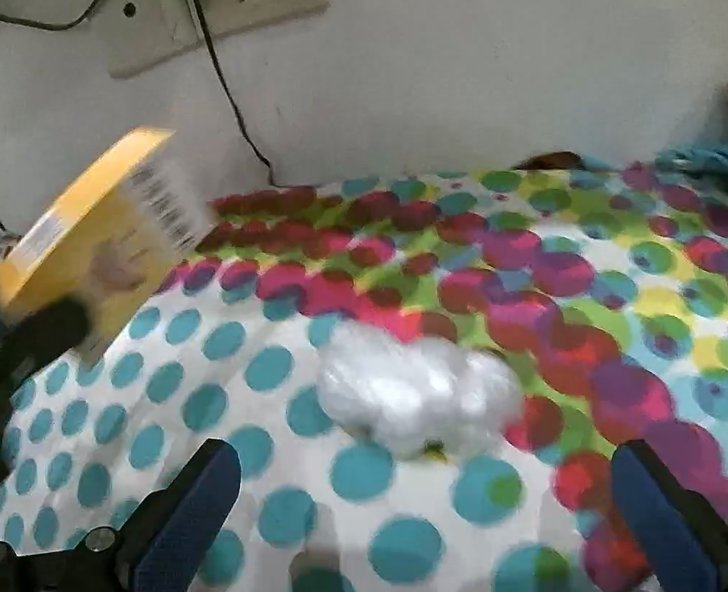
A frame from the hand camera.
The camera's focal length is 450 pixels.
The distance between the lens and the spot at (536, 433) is 5.7 inches.
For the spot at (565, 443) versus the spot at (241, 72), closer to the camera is the spot at (565, 443).
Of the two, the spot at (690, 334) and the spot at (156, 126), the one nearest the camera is the spot at (690, 334).
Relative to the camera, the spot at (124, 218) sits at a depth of 5.8 inches.
